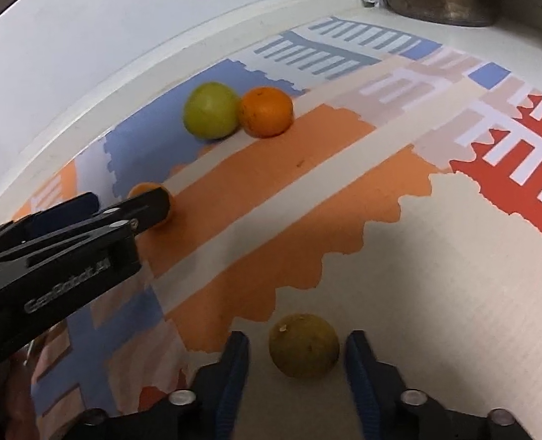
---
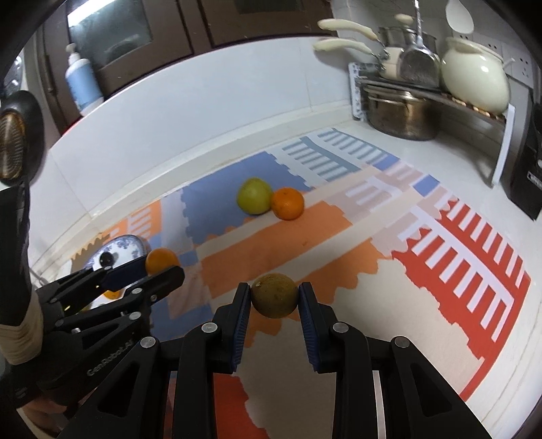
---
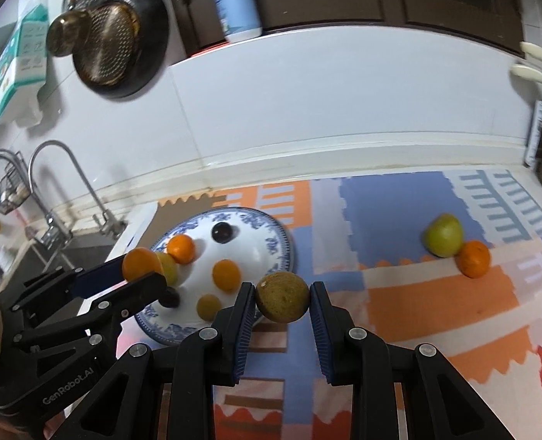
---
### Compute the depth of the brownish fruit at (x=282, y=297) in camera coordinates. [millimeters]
104

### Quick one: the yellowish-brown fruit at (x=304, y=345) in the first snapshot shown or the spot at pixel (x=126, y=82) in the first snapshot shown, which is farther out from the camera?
spot at pixel (x=126, y=82) in the first snapshot shown

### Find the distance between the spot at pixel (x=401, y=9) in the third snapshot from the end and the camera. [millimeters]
365

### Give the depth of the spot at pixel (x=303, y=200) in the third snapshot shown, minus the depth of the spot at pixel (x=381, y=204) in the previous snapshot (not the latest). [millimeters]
103

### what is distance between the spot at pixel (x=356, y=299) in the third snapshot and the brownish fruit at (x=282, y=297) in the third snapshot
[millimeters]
139

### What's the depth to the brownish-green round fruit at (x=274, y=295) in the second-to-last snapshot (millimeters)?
105

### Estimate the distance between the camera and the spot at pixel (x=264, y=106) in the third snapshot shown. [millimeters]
347

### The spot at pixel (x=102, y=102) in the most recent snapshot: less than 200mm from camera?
no

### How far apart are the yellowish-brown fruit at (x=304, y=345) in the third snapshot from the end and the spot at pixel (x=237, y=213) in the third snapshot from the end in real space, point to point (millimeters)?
101

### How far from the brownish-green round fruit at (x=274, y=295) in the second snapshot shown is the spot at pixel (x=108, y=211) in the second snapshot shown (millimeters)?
444

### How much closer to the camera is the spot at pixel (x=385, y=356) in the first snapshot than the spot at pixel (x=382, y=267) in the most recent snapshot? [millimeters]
119

